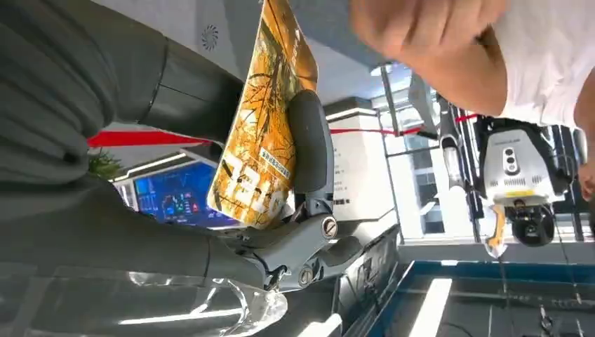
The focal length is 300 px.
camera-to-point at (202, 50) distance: 1.17m
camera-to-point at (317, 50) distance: 2.85m
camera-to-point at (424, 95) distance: 3.21m
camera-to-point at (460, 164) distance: 1.73m
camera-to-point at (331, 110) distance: 5.57m
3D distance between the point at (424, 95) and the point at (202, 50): 2.68m
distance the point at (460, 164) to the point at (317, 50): 1.74m
